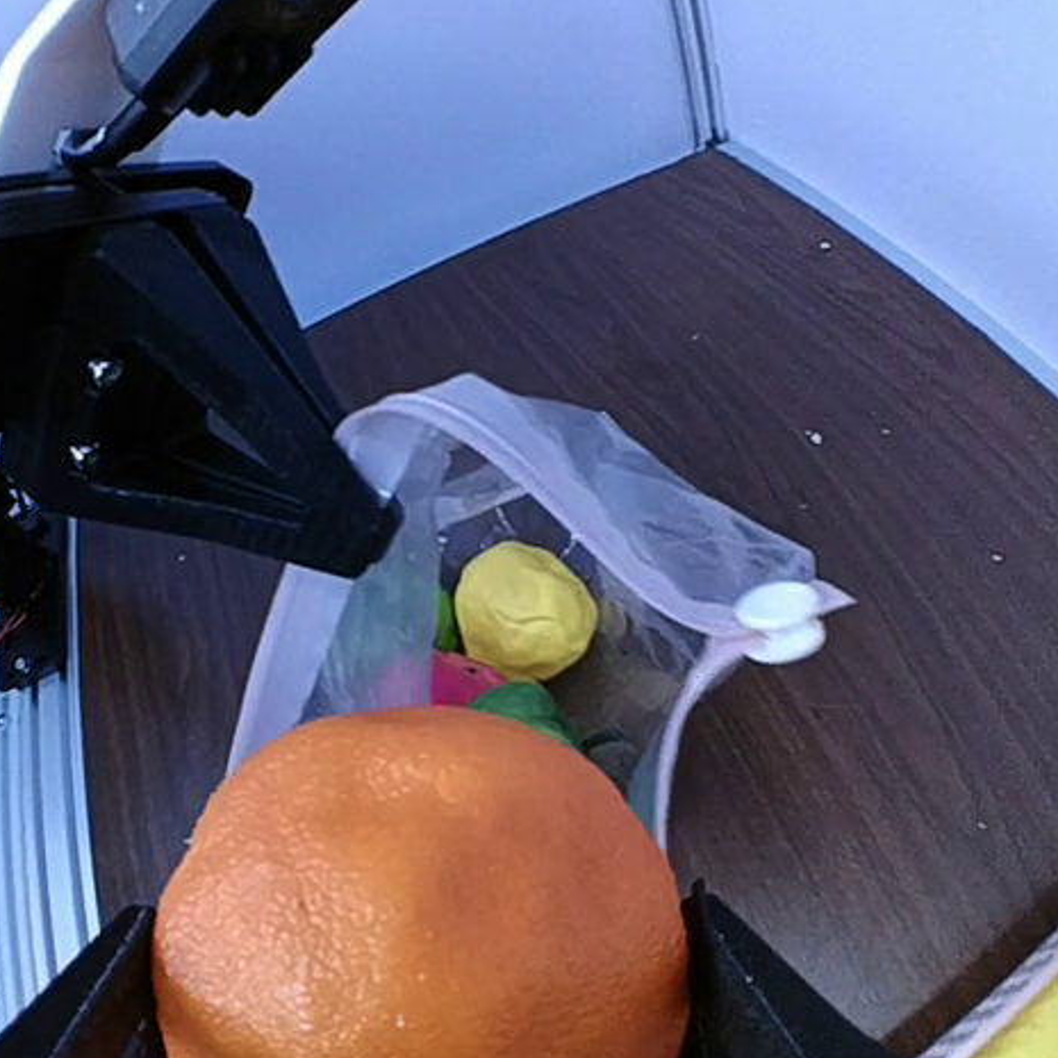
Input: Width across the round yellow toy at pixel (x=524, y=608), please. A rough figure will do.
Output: 7 cm
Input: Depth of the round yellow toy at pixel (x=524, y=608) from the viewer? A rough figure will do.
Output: 37 cm
